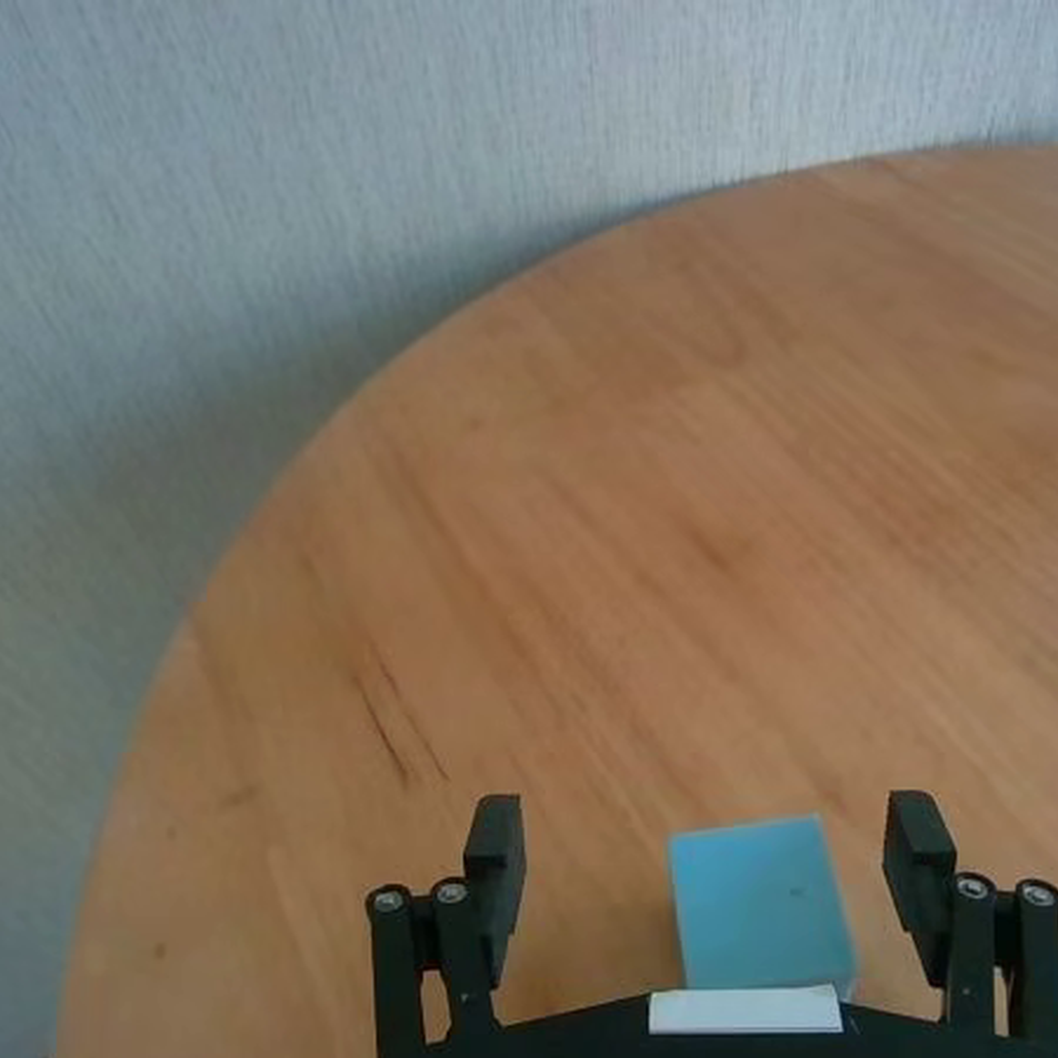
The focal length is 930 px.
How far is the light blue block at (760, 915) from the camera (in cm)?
16.6
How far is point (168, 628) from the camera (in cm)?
51.4
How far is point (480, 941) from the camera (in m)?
0.134
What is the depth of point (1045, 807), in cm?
21.0
